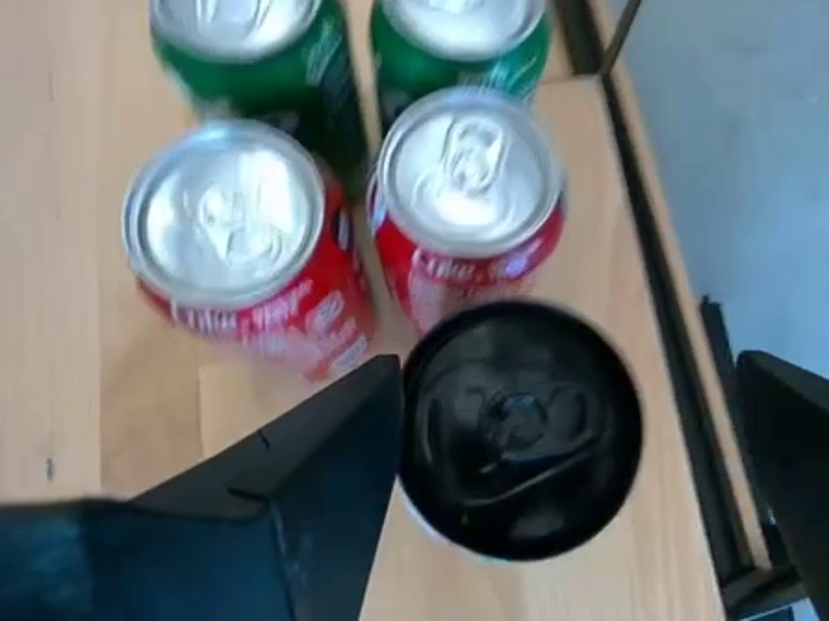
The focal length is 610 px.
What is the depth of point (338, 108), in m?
0.220
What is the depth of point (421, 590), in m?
0.253
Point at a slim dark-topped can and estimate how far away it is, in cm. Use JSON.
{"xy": [516, 425], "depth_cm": 12.3}
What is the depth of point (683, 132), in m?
1.360
